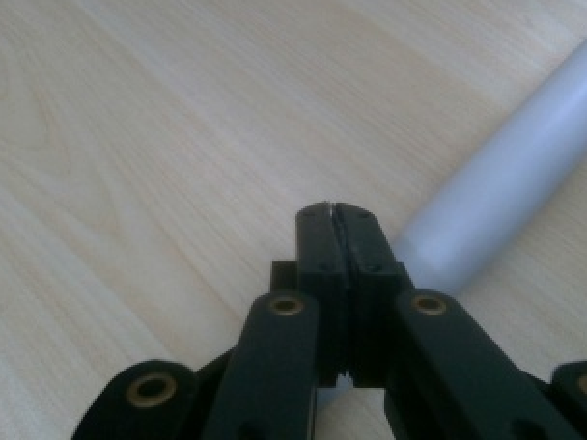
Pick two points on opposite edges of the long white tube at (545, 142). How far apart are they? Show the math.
Actual size ≈ 2.4 cm
Endpoints: (513, 113), (572, 166)
Apparent size = √((572 − 513)² + (166 − 113)²) = 79 px
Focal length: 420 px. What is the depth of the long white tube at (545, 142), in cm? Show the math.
Depth = focal length × actual size ÷ apparent size = 420 × 2.4 ÷ 79 = 12.8 cm
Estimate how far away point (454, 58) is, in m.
0.16
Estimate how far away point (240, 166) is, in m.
0.14
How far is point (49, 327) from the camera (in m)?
0.12
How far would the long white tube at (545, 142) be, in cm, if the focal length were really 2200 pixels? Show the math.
Depth = focal length × actual size ÷ apparent size = 2200 × 2.4 ÷ 79 = 66.8 cm
